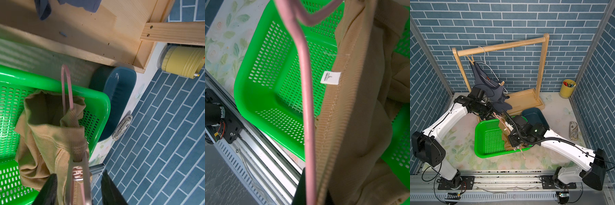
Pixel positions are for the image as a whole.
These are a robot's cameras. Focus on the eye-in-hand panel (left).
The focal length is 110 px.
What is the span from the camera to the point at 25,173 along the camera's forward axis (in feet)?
0.681

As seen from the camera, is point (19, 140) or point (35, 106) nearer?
point (35, 106)

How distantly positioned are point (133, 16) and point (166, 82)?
0.488 m

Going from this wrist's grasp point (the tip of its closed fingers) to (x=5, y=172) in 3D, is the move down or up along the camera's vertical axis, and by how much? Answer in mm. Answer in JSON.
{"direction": "down", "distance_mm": 96}

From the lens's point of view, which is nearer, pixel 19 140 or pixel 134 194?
pixel 19 140

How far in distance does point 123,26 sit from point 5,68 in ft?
1.092

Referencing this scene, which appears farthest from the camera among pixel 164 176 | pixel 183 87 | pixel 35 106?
pixel 183 87

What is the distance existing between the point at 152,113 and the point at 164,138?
0.465 feet

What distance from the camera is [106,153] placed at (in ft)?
2.371

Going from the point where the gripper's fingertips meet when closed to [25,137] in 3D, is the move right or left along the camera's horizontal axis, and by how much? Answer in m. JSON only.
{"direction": "left", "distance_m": 0.132}

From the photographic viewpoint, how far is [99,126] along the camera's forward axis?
1.015 ft

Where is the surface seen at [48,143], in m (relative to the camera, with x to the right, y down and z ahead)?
(-0.085, 0.061, 0.166)

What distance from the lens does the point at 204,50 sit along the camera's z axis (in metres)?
0.574

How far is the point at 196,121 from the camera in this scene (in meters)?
0.655

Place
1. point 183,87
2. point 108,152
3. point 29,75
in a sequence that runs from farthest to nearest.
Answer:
1. point 108,152
2. point 183,87
3. point 29,75

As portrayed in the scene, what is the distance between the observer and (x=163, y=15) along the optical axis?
0.409 metres

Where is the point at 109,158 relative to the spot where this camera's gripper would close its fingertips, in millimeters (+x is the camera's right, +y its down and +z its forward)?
(64, 306, 710)

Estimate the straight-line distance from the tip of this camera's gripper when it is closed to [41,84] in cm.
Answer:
11.6

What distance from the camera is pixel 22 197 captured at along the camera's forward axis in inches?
8.35

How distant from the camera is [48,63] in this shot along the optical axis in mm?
229

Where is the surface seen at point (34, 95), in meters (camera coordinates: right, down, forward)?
(-0.127, -0.012, 0.193)

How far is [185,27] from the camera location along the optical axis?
355 mm

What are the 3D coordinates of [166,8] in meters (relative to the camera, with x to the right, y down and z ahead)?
(0.182, -0.260, 0.406)

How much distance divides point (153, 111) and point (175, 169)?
290 mm

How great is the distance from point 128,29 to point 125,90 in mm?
172

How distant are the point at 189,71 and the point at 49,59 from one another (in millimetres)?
597

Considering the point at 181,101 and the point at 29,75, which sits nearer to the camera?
the point at 29,75
